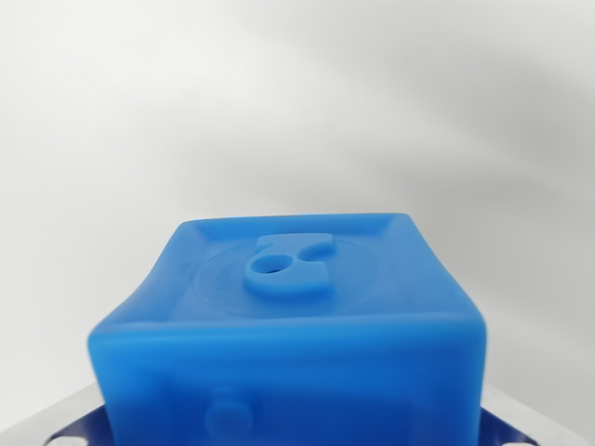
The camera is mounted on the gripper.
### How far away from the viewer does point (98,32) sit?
The depth is 23.0 cm.

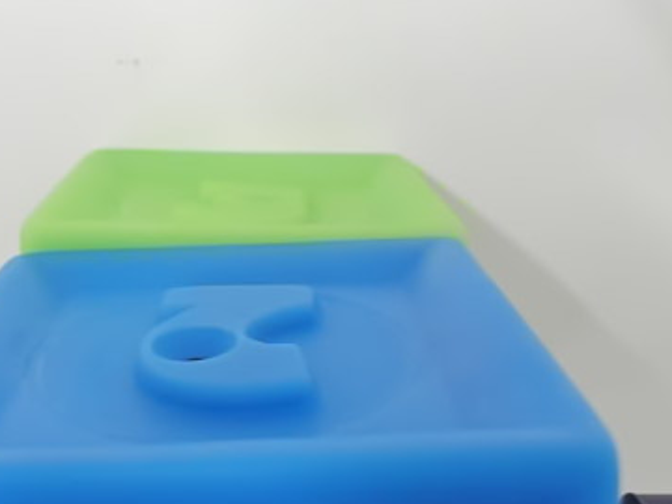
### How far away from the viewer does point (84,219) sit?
The depth is 11.5 cm.

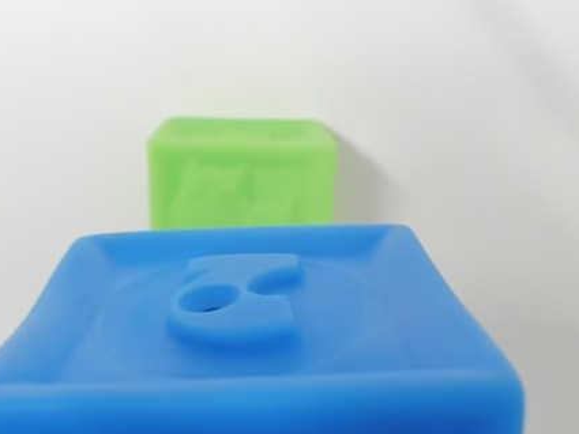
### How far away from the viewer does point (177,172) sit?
The depth is 19.6 cm.

